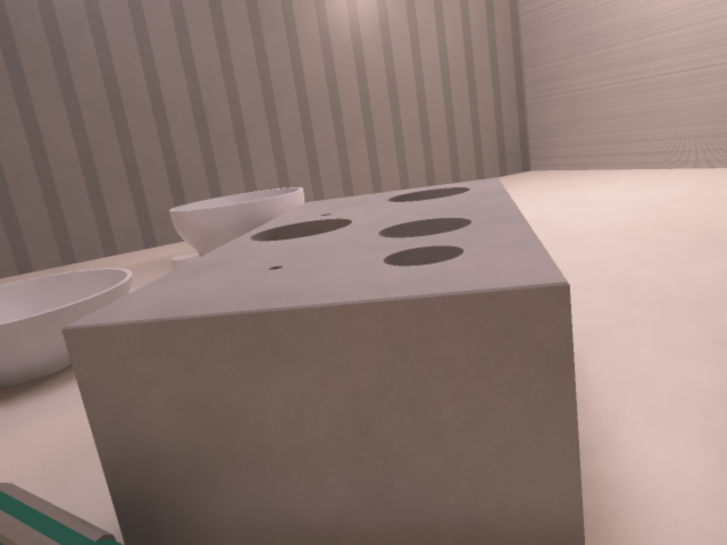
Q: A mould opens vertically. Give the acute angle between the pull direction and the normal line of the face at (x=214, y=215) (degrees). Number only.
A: 87
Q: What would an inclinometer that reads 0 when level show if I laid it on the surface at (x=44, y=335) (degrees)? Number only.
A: 61
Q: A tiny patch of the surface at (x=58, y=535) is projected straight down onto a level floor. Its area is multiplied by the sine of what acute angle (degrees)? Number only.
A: 86
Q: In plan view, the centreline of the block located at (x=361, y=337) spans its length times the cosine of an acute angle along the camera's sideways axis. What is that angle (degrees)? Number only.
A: 80
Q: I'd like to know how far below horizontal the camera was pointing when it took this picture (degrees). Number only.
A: 14
